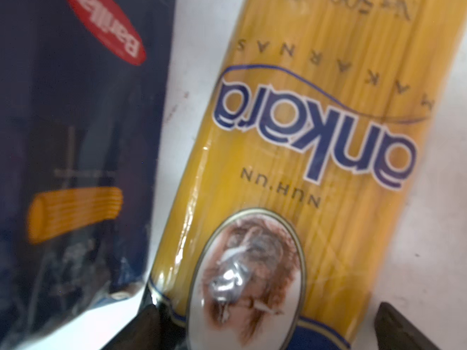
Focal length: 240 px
Left or right: where is the wide Barilla box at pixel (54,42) relative to the jaws? Answer in a sentence.
Answer: The wide Barilla box lies to the gripper's left.
Tell me how much farther the gripper must advance to line up with the wide Barilla box. Answer in a sentence.
Answer: The approach-axis offset between the TCP and the wide Barilla box is 0.013 m.
